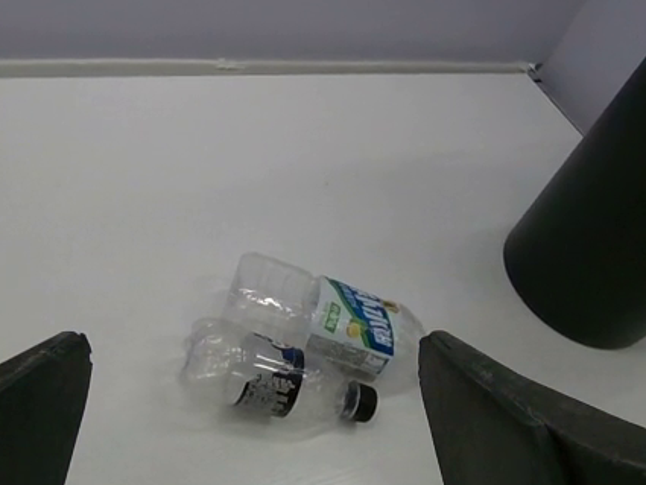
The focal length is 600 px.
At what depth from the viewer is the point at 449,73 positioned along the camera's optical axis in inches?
36.29

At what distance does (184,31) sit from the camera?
28.16 inches

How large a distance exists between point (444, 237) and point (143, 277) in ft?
1.076

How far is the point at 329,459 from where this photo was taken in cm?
45.3

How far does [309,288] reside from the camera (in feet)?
1.561

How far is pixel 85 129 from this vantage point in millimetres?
599

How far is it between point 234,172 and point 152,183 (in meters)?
0.089

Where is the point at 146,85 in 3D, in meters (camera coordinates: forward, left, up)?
(0.672, 0.201, 0.178)

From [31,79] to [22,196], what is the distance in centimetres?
17.3

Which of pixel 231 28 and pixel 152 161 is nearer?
pixel 152 161

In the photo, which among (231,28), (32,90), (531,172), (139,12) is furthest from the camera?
(531,172)

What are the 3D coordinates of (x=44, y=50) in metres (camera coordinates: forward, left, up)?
(0.661, 0.316, 0.218)

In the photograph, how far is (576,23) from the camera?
96.7 centimetres

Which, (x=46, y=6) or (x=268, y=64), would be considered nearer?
(x=46, y=6)

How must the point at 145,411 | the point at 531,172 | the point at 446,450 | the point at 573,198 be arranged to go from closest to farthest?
the point at 446,450 < the point at 145,411 < the point at 573,198 < the point at 531,172

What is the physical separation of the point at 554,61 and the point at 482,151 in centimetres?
32.8

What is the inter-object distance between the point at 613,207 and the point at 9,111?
578mm

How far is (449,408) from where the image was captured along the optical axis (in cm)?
12.9

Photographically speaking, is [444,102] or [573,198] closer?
[573,198]

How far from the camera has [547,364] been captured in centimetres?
59.0

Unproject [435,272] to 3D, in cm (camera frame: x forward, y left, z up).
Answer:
(62.2, -11.5, -3.2)

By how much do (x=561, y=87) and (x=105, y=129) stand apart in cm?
73.9

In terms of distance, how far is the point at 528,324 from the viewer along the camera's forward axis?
61.5 cm
